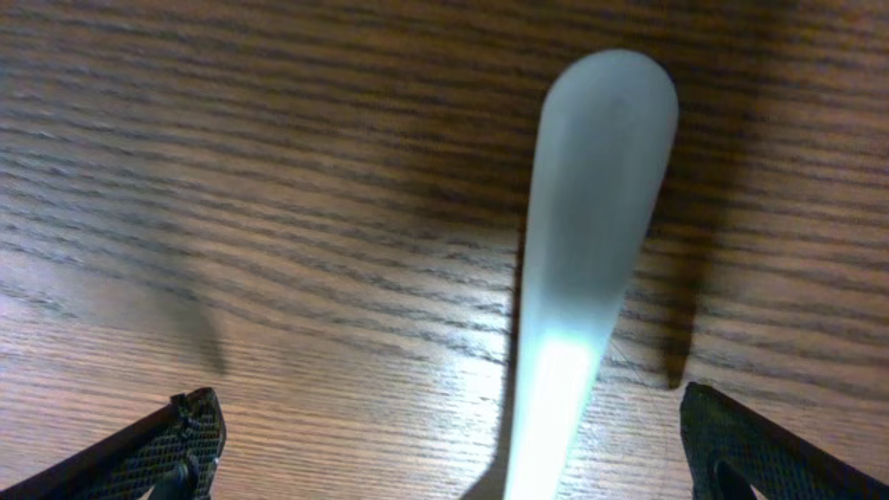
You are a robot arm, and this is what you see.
Does the white spoon sit on the left-hand side of the gripper in this picture? Return a boolean.
False

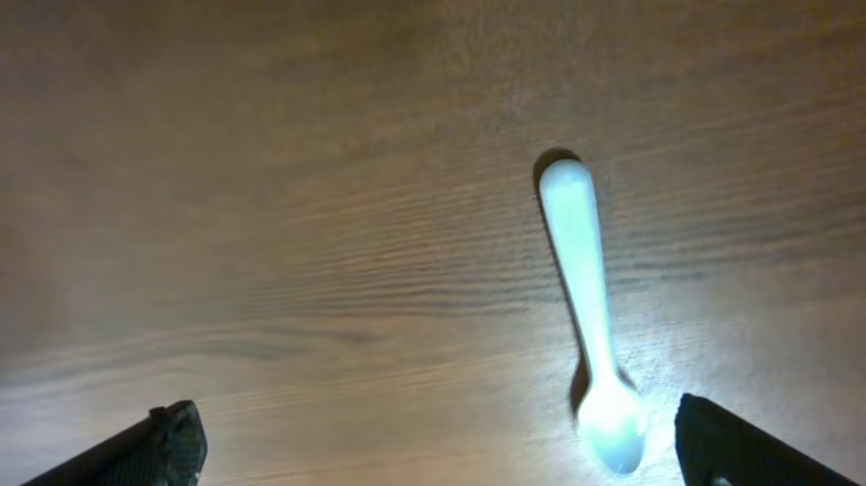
Does the spoon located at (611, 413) sit on the left-hand side of the gripper in this picture? Return a boolean.
False

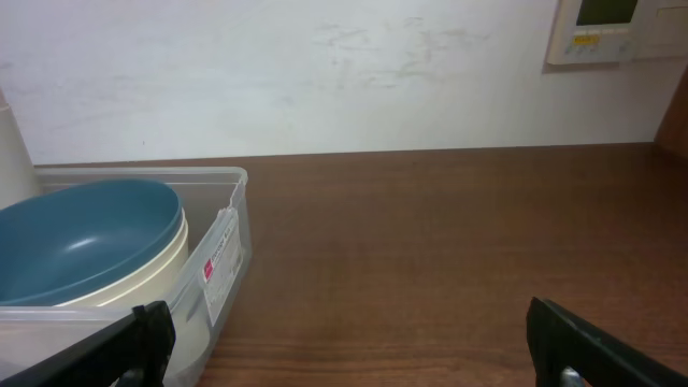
Does the container located at (41, 329) sit on the left-hand side of the gripper in this picture? Return a boolean.
True

